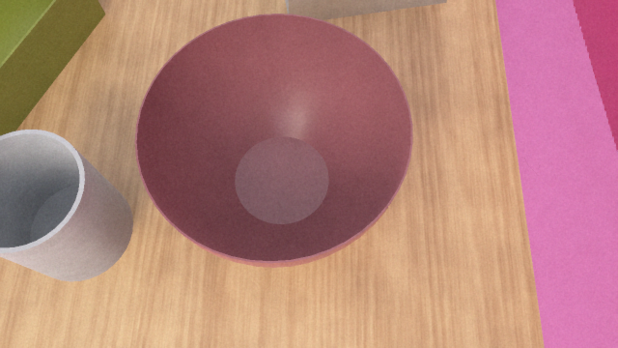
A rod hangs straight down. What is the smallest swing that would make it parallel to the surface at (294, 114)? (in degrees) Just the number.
44
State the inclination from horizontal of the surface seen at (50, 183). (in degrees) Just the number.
90
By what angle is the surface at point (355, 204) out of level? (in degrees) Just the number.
53
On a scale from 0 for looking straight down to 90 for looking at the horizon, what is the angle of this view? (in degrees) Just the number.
22
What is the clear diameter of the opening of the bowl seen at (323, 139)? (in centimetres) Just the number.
17.2
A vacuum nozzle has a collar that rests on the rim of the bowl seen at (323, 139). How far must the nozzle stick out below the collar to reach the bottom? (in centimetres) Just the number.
9.2
